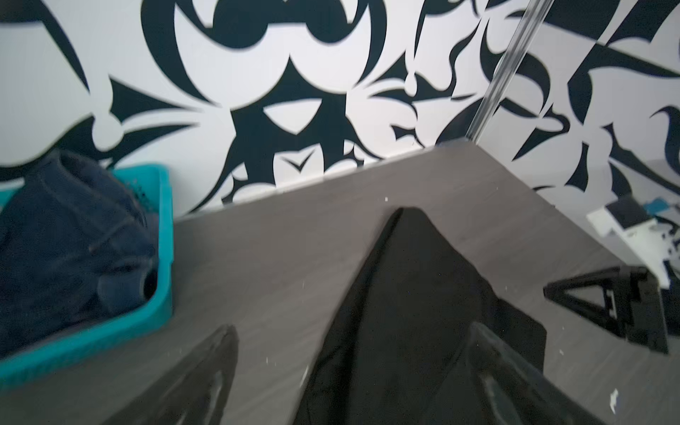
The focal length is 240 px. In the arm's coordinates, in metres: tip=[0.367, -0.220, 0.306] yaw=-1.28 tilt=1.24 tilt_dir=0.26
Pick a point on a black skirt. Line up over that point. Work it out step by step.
Black skirt: at (411, 294)
Where the gripper would land: (326, 418)
Offset right in the image ≈ 0.141 m
Offset up in the image ≈ 0.155 m
Image right, in the arm's axes = (cos(yaw), sin(yaw)) = (cos(-1.28), sin(-1.28)) = (0.287, -0.958)
Image up, in the arm's axes = (-sin(yaw), cos(yaw)) = (0.958, 0.287)
Move = offset right × image right + offset up × image up = 0.141 × (0.287, -0.958) + 0.155 × (0.958, 0.287) = (0.189, -0.091) m
Target = tip + move = (0.367, -0.220) + (0.189, -0.091) = (0.556, -0.311) m
Length of the move = √(0.189² + (-0.091)²) = 0.210 m
Lined up before moving (within 0.02 m)? 0.210 ≥ 0.02, so no
